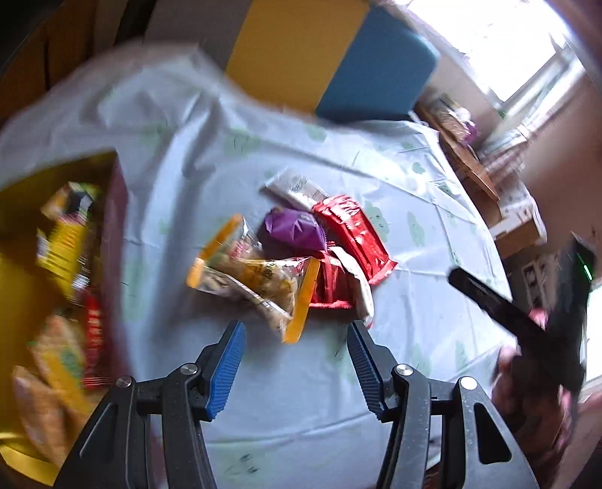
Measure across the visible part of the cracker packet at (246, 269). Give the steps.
Real span ≈ 9.9 cm
Edges: (206, 245), (308, 306)
Span in the image = √((308 − 206)² + (306 − 245)²) = 119 px
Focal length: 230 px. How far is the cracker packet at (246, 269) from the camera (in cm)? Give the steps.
Distance from the camera = focal length × real span / span in the image = 230 × 9.9 / 119 = 19.1 cm
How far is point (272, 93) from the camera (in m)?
0.679
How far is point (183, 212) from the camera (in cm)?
20.4
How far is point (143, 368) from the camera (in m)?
0.139
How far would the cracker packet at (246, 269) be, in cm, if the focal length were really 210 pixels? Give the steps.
Distance from the camera = focal length × real span / span in the image = 210 × 9.9 / 119 = 17.5 cm
